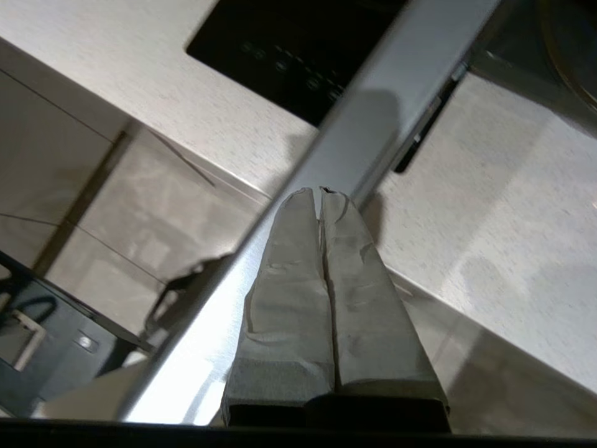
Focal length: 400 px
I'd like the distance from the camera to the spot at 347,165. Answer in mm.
153 mm
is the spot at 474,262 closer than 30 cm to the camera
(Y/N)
N
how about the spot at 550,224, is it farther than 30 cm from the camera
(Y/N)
Y
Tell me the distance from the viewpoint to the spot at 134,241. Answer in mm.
1294 mm
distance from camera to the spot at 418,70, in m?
0.161 m
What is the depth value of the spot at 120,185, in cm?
131.4 cm
